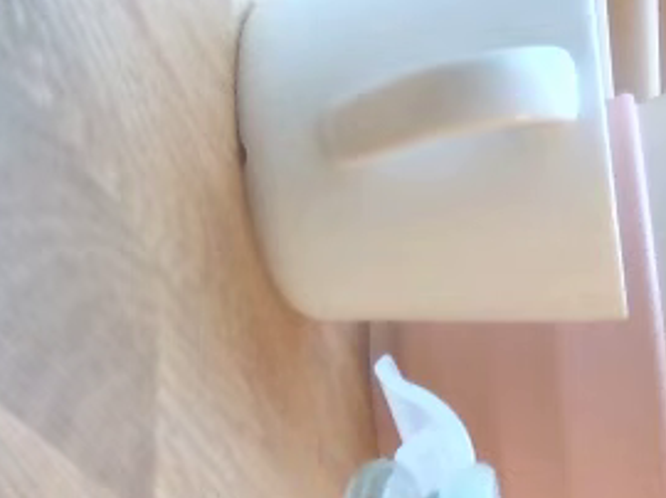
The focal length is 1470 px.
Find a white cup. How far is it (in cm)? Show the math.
Position in the image: (442, 156)
Edge pixels: (242, 147), (605, 109)
Apparent size = √((605 - 242)² + (147 - 109)²) = 365 px
Physical size ≈ 8.4 cm
Distance = focal length × physical size / apparent size = 1470 × 8.4 / 365 = 33.8 cm
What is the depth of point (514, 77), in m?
0.30
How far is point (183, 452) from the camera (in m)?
0.29
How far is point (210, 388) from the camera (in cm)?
31.2
